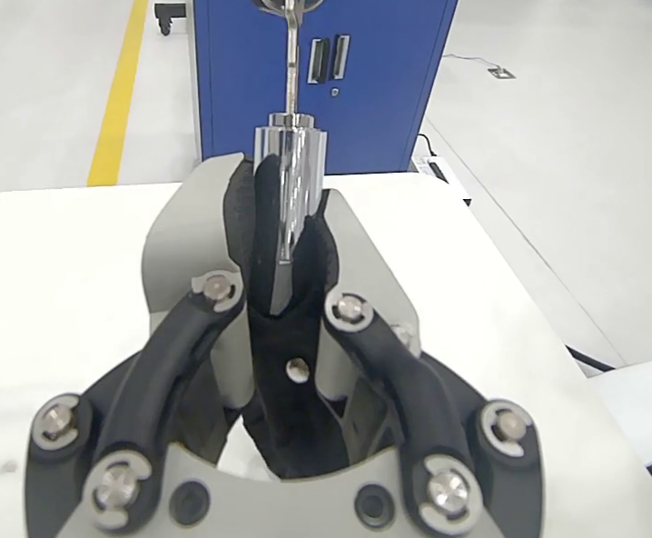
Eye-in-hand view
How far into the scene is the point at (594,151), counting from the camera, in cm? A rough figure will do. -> It's about 198 cm away.
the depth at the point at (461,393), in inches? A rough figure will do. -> I'd say 3 in.
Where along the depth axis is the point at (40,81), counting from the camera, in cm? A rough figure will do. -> About 172 cm.
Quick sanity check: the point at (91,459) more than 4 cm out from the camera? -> yes
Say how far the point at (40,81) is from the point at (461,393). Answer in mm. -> approx 2261 mm
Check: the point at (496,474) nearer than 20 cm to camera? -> yes
